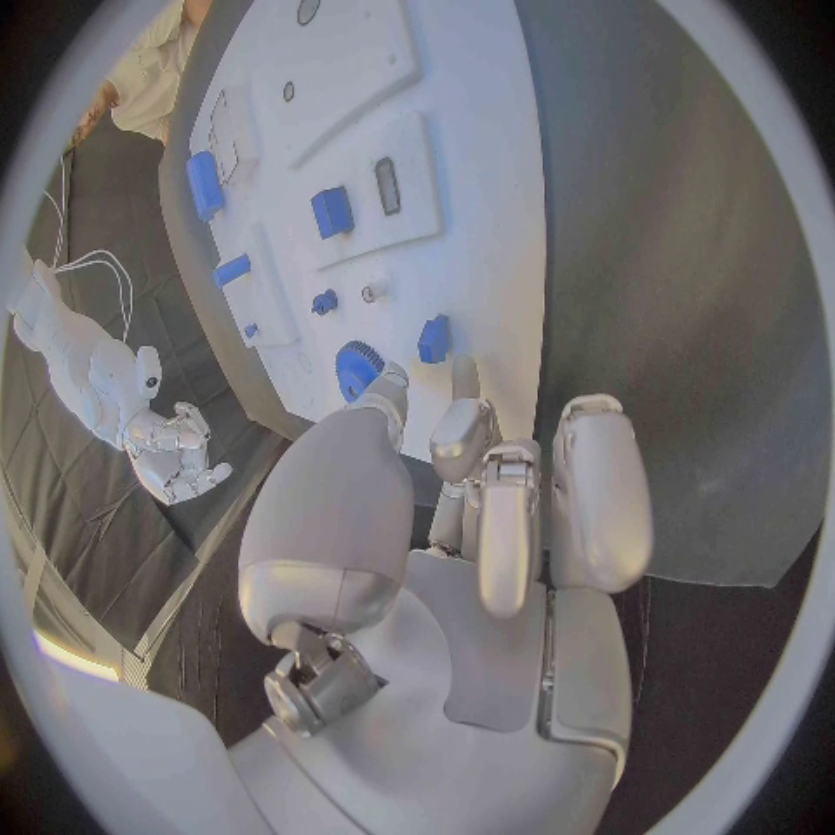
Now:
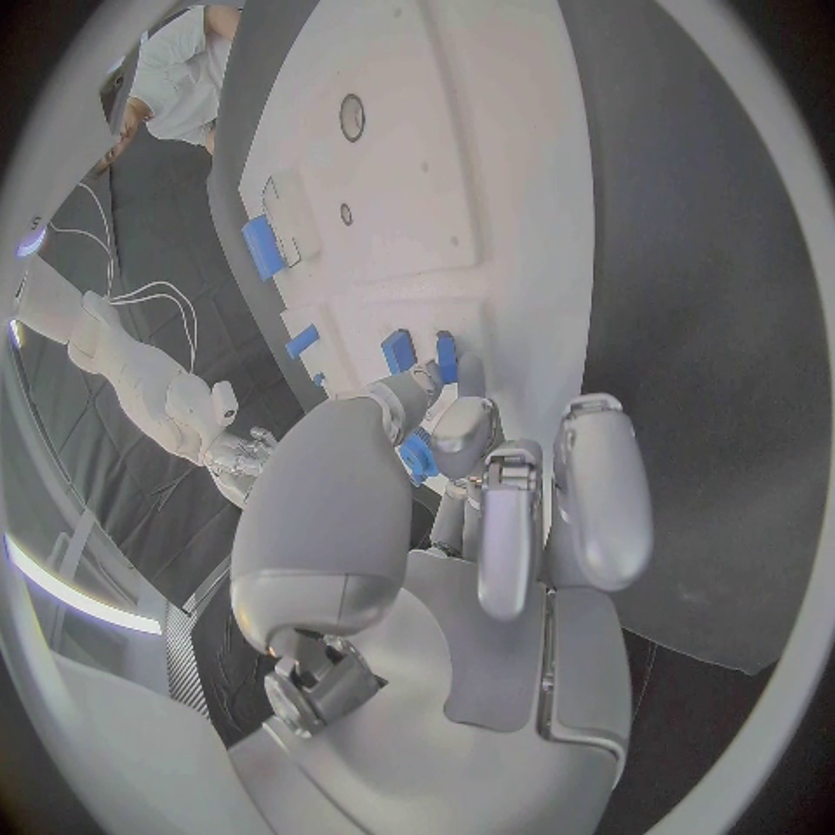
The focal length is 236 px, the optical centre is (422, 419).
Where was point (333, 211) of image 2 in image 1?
[276, 96]
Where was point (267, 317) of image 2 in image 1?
[205, 296]
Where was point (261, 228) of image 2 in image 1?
[205, 161]
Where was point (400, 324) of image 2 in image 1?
[335, 185]
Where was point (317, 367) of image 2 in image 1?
[249, 316]
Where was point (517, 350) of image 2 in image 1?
[465, 159]
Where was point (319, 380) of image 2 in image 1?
[251, 332]
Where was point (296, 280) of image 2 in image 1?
[233, 217]
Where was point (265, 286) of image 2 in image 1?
[204, 251]
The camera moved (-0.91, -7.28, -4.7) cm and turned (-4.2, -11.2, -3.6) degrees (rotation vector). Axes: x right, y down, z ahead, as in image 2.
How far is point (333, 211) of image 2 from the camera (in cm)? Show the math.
Match in image 1: (276, 96)
Lens distortion: too large to triangulate
Depth by eye ≈ 14.0 cm
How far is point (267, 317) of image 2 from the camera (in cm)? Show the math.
Match in image 1: (205, 296)
Lens distortion: too large to triangulate
Depth by eye ≈ 45.6 cm
